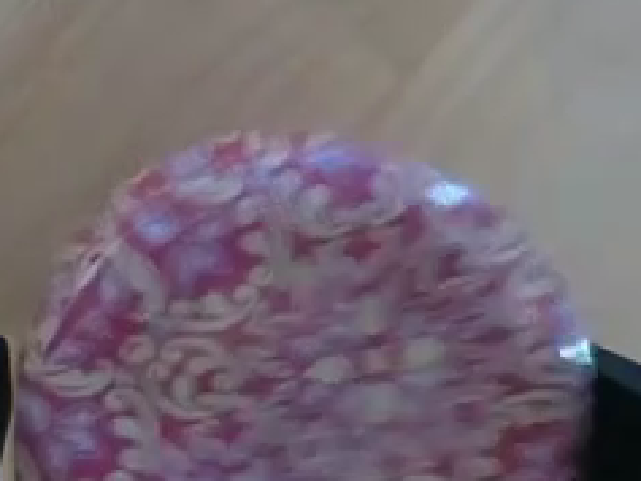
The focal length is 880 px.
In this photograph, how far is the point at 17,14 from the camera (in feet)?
0.36

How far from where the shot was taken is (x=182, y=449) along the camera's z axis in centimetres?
8.9

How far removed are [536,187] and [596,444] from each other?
0.158 ft

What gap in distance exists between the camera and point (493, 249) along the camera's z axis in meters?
0.09

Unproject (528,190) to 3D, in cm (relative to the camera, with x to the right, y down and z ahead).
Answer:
(3.0, -0.8, 13.7)

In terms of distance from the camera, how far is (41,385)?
0.09 meters

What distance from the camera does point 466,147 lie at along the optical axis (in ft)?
0.44

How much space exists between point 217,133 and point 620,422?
0.204 ft

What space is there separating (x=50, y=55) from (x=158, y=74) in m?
0.01

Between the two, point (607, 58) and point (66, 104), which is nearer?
point (66, 104)

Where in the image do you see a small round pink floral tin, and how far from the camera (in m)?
[301, 409], 0.090 m

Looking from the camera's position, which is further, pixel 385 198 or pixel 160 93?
pixel 160 93

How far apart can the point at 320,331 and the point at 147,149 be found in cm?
4.5

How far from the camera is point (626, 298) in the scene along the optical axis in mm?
146

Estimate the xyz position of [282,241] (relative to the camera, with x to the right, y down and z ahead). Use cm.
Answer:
(-0.4, 0.0, 8.5)

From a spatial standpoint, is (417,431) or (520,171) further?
(520,171)

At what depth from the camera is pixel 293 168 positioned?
85mm

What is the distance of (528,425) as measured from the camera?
96 mm
